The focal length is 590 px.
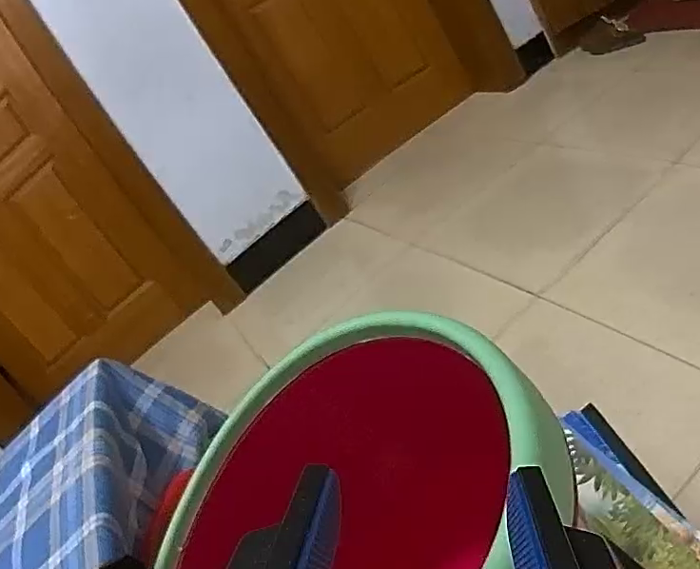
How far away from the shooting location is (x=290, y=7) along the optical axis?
1.922 m

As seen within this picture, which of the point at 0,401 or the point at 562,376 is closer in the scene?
the point at 562,376

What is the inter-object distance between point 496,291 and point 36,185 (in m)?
1.512

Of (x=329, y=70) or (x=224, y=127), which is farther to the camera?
(x=329, y=70)

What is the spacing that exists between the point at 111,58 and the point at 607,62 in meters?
1.665

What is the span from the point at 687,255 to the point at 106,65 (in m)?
1.582

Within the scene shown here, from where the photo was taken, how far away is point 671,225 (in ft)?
3.451

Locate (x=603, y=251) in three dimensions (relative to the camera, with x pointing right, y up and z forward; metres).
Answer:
(0.511, 0.072, 1.115)

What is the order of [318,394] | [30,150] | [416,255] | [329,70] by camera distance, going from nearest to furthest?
1. [318,394]
2. [416,255]
3. [30,150]
4. [329,70]

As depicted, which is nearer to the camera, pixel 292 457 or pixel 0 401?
pixel 292 457

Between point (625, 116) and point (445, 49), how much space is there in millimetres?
937

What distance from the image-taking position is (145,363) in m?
1.980

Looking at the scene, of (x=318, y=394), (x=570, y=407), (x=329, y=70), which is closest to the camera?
(x=318, y=394)

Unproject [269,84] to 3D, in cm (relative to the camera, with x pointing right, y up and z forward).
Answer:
(-26.5, 63.3, 178.2)

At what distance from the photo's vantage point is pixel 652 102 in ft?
4.894

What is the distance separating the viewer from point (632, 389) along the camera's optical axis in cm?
81.8

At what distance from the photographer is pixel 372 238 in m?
1.732

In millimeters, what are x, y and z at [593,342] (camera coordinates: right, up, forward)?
(415, -96, 945)

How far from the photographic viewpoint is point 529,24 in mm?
2090

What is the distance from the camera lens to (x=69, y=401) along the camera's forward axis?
488 millimetres

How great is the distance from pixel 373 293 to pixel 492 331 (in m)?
0.433

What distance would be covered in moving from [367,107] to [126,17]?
0.965 meters

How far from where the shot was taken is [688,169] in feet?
3.802
